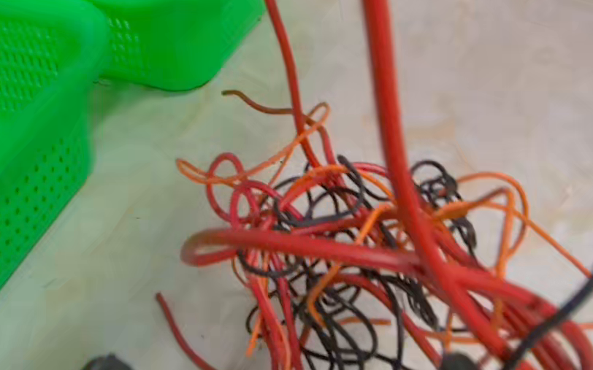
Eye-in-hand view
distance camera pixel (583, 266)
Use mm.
282 mm, roughly.
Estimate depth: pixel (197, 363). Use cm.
Roughly 25.1 cm from the viewpoint.
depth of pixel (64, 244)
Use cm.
That's 29.7 cm.
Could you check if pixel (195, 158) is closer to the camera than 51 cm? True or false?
True
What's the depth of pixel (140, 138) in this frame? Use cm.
I'd say 35.4 cm.
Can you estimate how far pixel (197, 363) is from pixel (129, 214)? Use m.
That's roughly 0.102 m.
